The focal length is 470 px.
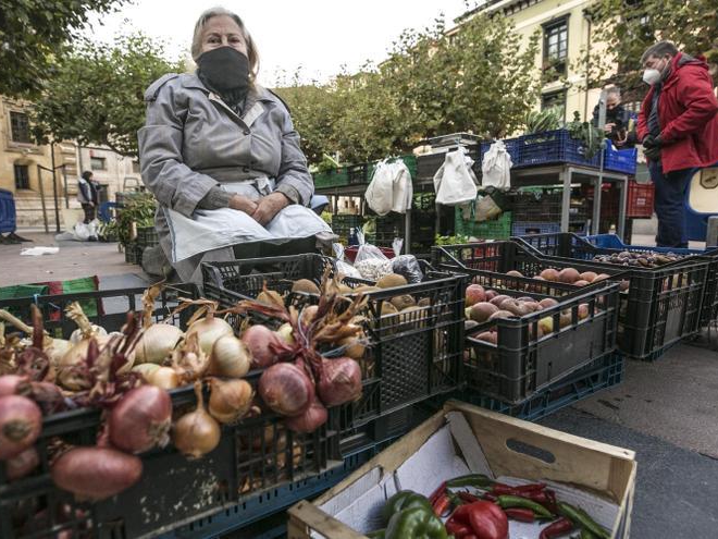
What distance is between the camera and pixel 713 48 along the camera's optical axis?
7.39m

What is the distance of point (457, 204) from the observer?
6760 mm

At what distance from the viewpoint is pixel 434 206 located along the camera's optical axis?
8116mm

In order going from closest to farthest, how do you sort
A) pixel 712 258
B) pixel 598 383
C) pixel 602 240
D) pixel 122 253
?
1. pixel 598 383
2. pixel 712 258
3. pixel 602 240
4. pixel 122 253

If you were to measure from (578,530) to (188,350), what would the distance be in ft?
4.22

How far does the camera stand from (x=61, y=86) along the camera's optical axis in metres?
12.5

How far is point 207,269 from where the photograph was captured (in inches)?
78.8

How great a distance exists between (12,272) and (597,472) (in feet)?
26.2

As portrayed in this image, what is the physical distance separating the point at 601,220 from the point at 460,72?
3921mm

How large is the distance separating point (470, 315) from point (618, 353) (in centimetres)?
77

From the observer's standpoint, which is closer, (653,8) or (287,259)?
(287,259)

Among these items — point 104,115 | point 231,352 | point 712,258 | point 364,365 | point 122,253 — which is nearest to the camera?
point 231,352

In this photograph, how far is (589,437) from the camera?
211 cm

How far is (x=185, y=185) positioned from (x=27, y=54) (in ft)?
16.3

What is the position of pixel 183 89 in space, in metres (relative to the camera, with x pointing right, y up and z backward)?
(-1.02, 1.04, -2.71)

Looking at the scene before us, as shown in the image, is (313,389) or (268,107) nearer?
(313,389)

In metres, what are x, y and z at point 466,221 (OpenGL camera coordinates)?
(1.57, 0.70, -7.04)

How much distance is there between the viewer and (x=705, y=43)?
743cm

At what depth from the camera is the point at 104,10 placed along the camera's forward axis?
588 cm

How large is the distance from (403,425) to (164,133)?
207 cm

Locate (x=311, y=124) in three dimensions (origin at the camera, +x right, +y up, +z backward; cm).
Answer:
(-132, 400, -1308)

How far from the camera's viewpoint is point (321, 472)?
1149 mm
